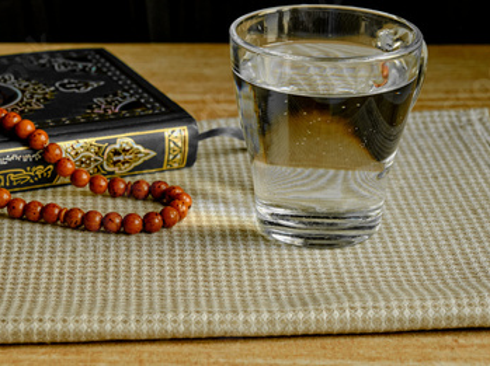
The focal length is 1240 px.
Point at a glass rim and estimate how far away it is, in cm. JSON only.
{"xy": [327, 59], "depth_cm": 47.6}
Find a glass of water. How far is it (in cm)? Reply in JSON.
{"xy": [323, 115], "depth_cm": 49.3}
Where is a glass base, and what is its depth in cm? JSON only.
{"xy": [318, 227], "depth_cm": 51.9}
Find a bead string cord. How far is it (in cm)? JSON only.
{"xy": [62, 166], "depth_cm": 57.2}
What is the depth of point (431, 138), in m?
0.637
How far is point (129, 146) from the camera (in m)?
0.590
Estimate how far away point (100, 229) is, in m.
0.546
